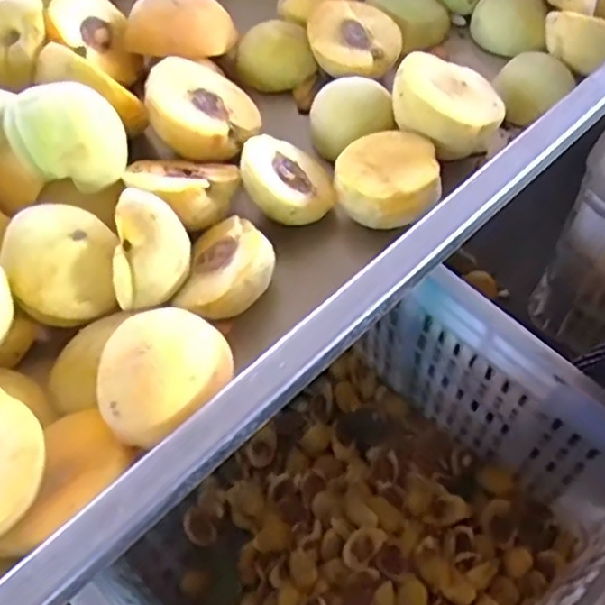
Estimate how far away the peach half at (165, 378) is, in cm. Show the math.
Edges: (103, 420), (214, 326)
Physical size ≈ 7.0 cm
Apparent size = √((214 - 103)² + (420 - 326)²) = 145 px
Focal length ≈ 690 px
Depth = focal length × physical size / apparent size = 690 × 7.0 / 145 = 33.3 cm
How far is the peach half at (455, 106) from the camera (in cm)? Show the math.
Edges: (395, 73), (496, 131)
Physical size ≈ 7.7 cm
Apparent size = √((496 - 395)² + (131 - 73)²) = 116 px
Depth = focal length × physical size / apparent size = 690 × 7.7 / 116 = 45.8 cm
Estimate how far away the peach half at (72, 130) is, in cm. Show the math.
Edges: (4, 134), (127, 134)
Physical size ≈ 7.0 cm
Apparent size = 127 - 4 = 123 px
Depth = focal length × physical size / apparent size = 690 × 7.0 / 123 = 39.3 cm
